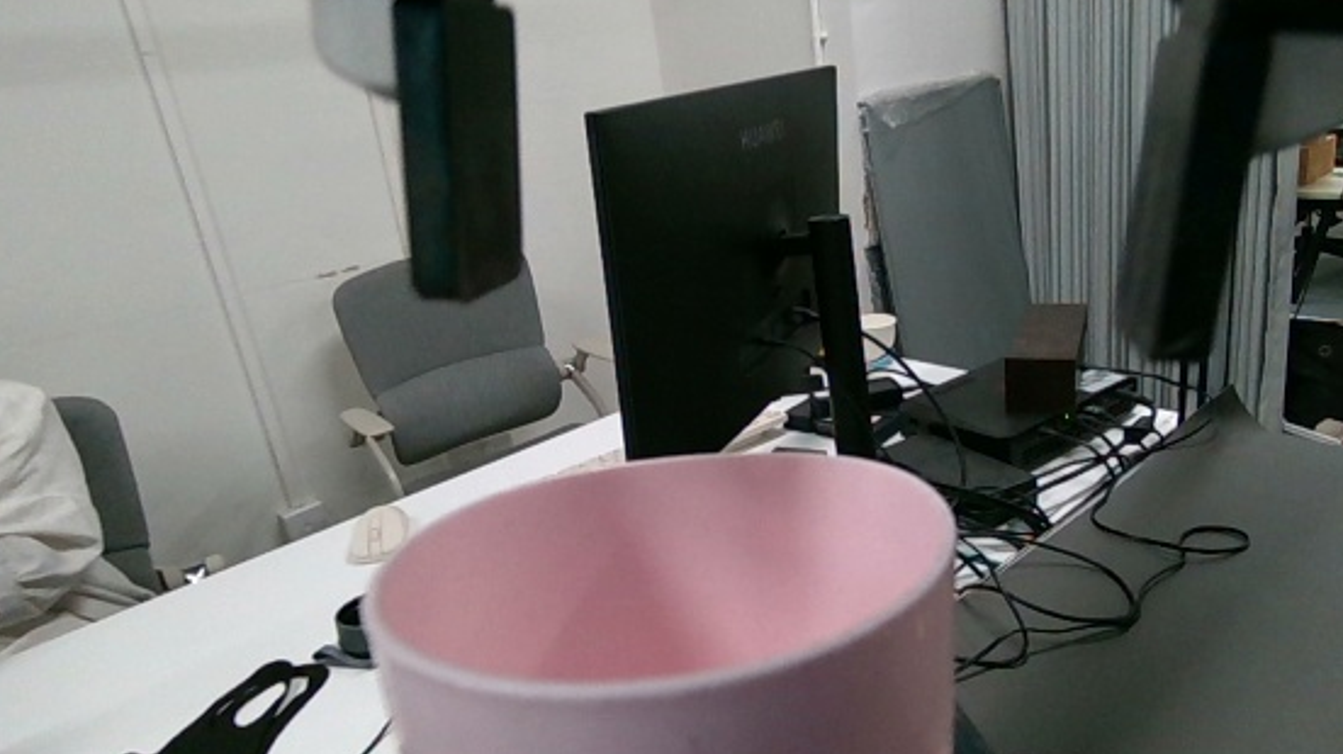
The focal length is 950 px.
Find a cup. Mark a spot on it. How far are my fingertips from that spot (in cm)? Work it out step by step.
Where the fingertips would meet: pixel (720, 743), depth ≈ 16.4 cm
Cup: pixel (670, 730), depth ≈ 8.6 cm
Ahead = object depth - fingertip depth = 8.6 - 16.4 = -7.8 cm
Right of the fingertips ≈ 0.0 cm
Down from the fingertips ≈ -3.1 cm
Distance = √(ahead² + right² + down²) = √((-7.8)² + 0.0² + (-3.1)²) = 8.4 cm
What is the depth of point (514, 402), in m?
2.166
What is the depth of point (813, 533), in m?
0.143
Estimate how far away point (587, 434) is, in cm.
135.3
